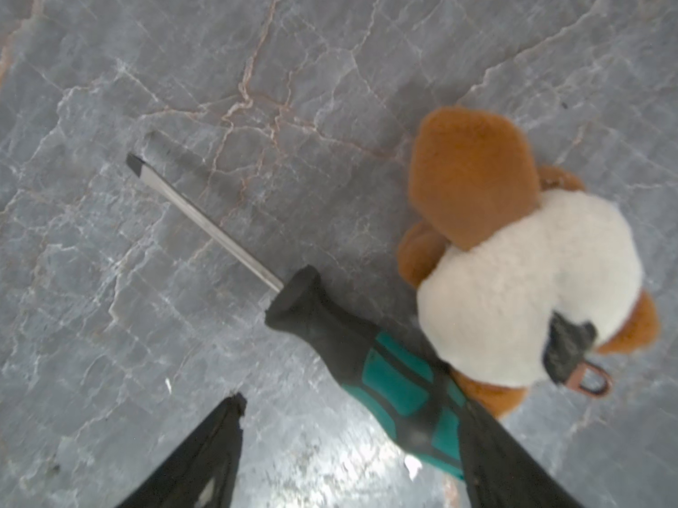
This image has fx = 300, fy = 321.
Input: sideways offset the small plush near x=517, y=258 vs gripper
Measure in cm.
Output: right by 4.8 cm
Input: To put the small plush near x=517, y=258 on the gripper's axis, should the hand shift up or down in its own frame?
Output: up
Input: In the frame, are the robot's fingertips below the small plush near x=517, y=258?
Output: yes
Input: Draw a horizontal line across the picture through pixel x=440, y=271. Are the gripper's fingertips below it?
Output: yes
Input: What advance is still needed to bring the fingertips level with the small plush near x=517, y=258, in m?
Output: ~0.018 m
